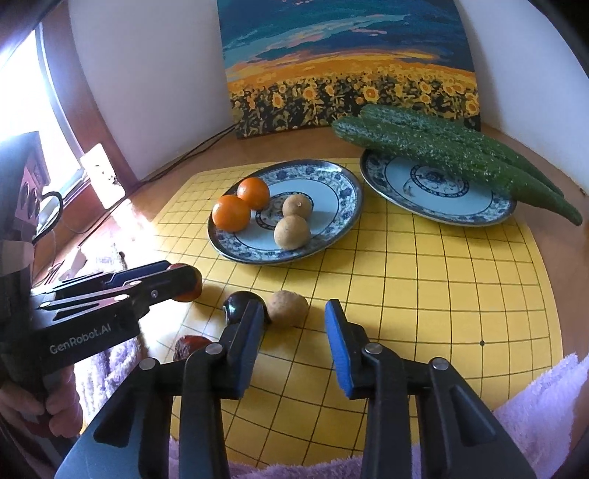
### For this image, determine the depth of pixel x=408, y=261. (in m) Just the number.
0.150

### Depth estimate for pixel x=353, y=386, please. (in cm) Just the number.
6.2

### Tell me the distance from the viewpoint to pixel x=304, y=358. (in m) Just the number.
0.123

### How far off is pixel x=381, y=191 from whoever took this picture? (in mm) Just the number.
179

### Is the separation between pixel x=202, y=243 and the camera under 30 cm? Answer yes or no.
Yes.

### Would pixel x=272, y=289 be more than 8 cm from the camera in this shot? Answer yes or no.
Yes.

